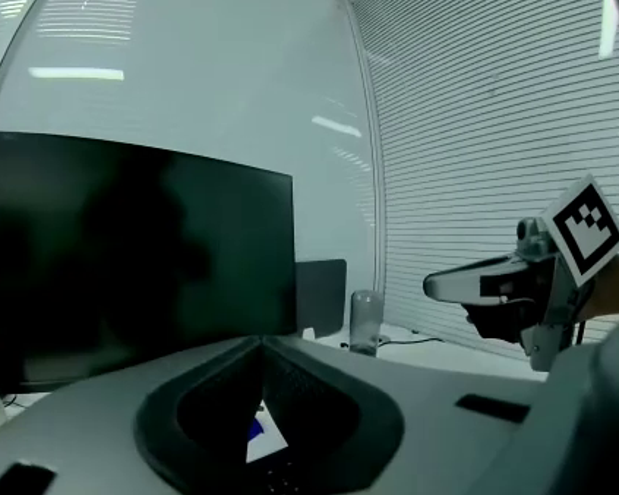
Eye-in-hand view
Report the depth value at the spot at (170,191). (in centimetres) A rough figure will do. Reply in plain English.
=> The spot at (170,191) is at a depth of 29 cm.
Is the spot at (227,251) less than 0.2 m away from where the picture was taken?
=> No.
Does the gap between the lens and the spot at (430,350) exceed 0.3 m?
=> Yes.
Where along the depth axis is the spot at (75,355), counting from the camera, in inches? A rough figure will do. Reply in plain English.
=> The z-distance from the camera to the spot at (75,355) is 7 in.
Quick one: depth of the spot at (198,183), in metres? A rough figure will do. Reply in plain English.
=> The camera is separated from the spot at (198,183) by 0.33 m.
